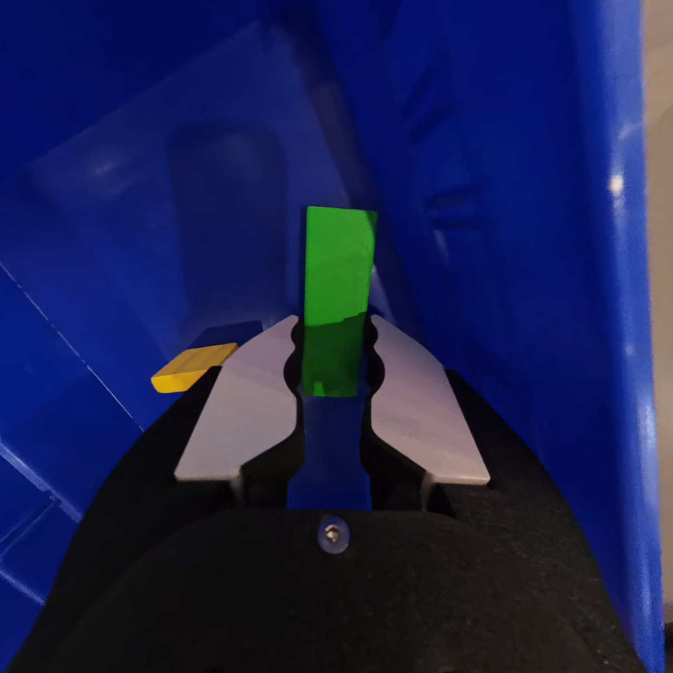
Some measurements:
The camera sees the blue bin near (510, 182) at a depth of 5.0 centimeters.
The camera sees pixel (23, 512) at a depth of 12.0 centimeters.
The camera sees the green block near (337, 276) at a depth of 12.5 centimeters.
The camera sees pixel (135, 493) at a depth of 5.8 centimeters.
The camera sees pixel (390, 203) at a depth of 11.6 centimeters.
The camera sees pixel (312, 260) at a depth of 12.3 centimeters.
